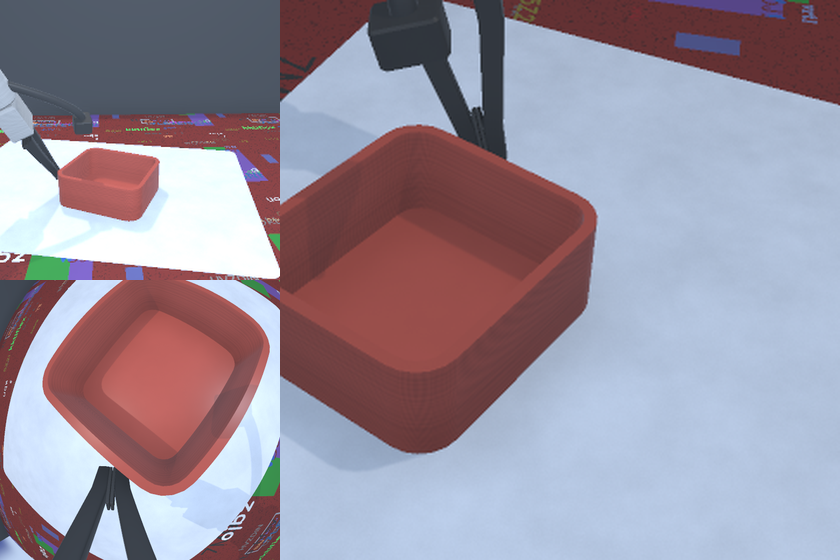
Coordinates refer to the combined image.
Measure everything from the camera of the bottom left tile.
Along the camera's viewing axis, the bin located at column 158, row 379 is 0.128 m out.
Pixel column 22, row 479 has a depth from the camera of 0.171 m.
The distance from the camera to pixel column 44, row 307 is 0.166 m.
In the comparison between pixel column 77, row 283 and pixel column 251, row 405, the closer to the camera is pixel column 251, row 405.
